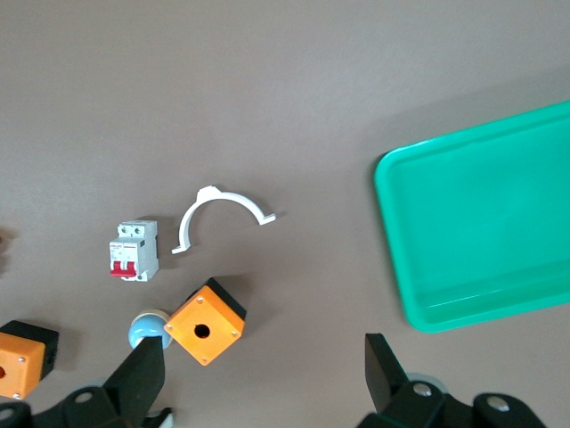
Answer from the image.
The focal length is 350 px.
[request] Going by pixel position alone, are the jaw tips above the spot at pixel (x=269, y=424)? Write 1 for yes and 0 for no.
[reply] 1
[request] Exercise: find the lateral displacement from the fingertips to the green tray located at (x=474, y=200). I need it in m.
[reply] right 0.27
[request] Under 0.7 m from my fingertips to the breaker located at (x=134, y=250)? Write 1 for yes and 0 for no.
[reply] 1
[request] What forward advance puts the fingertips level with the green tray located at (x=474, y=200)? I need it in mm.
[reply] 304
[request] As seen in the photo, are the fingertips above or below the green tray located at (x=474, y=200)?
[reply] below
